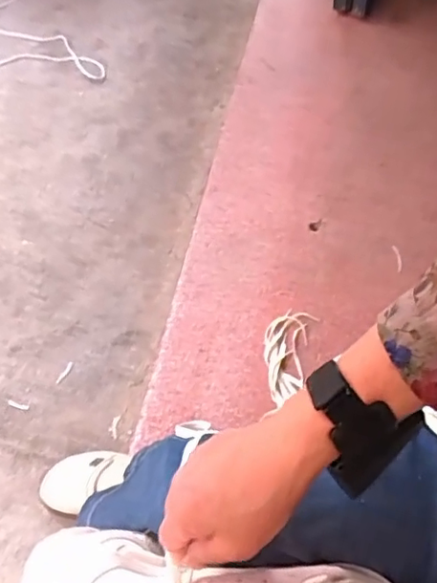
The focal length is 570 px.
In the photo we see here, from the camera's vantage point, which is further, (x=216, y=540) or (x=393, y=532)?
(x=393, y=532)

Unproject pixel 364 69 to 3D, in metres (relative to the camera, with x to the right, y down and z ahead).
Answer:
(0.324, -0.492, 1.206)

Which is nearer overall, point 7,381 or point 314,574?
point 314,574

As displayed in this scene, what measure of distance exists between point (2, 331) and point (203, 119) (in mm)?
595

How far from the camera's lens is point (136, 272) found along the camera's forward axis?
1.06m

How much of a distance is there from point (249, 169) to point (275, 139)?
101mm

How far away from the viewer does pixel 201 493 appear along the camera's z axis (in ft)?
1.10

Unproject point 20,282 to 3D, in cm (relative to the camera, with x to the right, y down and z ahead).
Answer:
(-34.8, -1.8, 108.3)

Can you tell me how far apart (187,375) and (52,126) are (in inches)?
26.35

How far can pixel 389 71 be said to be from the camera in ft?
3.92

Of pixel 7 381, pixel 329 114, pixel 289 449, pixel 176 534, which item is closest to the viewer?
pixel 289 449

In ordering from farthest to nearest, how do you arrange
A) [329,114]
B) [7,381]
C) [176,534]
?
[329,114]
[7,381]
[176,534]

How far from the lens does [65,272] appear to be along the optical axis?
1.08 metres

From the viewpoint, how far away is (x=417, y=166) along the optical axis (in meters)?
1.10

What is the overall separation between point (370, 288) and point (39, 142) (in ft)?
2.48

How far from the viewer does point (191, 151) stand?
4.002ft

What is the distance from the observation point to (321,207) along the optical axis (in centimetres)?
107.5

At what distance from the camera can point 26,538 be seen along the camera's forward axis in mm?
871

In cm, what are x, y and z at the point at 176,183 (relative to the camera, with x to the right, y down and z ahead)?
(-8.0, -21.9, 116.5)

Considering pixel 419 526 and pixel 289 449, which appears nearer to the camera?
pixel 289 449

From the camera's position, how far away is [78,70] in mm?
1343

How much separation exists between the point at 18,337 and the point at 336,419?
821 millimetres

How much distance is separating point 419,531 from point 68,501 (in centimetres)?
58.4
